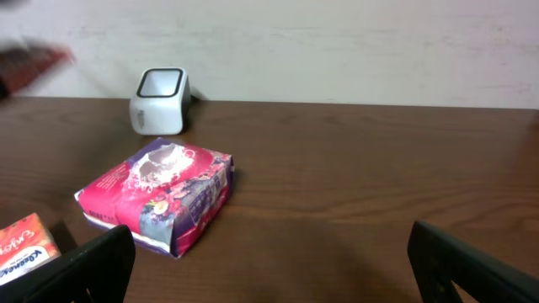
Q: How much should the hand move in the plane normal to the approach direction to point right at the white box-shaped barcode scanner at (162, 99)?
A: left: 17.6 centimetres / down: 4.0 centimetres
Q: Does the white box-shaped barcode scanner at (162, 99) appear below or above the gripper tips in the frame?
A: above
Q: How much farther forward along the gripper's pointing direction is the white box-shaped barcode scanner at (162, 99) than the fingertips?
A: roughly 37.2 centimetres
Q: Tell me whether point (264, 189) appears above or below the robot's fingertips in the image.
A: above
